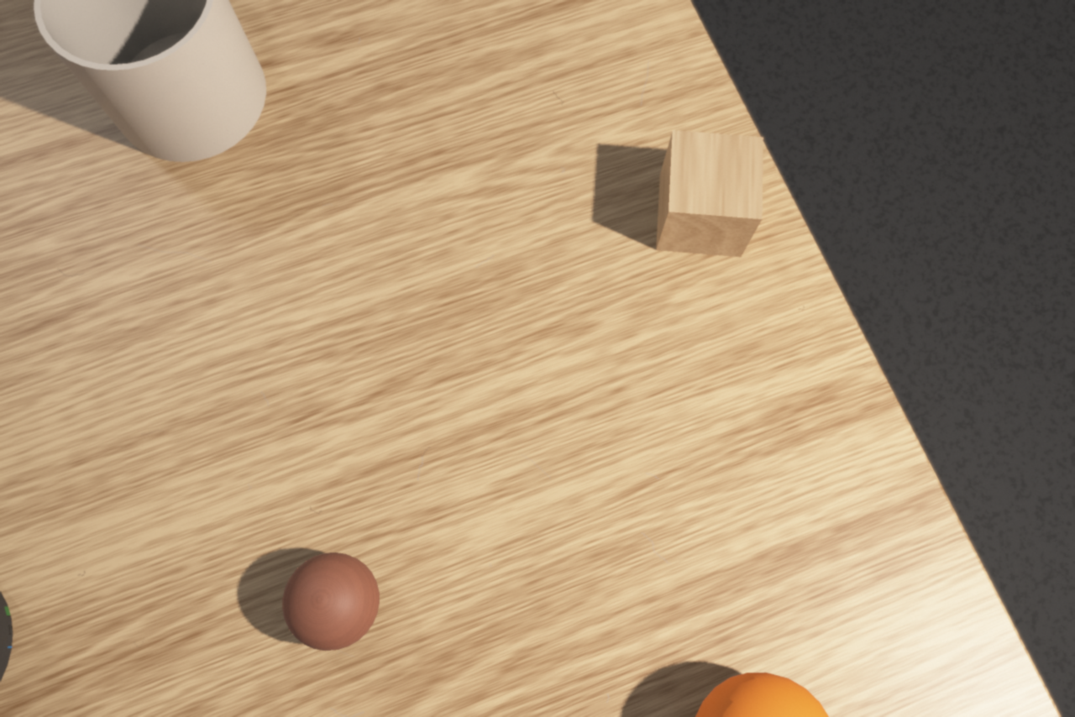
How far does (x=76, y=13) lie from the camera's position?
438 millimetres

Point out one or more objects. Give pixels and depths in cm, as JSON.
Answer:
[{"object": "ball", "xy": [331, 601], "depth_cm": 36.8}]

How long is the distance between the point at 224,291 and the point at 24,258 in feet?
0.358

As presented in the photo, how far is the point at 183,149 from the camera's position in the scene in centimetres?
46.5

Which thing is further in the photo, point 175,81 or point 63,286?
point 63,286

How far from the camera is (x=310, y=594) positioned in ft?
1.210

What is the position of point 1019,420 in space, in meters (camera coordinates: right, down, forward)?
(0.665, 0.085, 1.196)

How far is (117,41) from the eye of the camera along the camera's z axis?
474mm

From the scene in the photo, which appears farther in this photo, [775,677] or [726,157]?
[726,157]

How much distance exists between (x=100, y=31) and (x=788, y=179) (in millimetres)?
1045

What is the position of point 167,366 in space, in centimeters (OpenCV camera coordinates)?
(-18.8, 0.4, 44.2)

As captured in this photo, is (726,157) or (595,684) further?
(726,157)

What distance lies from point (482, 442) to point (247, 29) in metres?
0.280

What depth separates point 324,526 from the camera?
0.418 metres

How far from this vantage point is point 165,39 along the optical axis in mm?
495

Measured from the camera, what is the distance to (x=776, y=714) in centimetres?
34.6

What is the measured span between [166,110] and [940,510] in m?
0.428

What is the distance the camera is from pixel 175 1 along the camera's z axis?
47.2cm
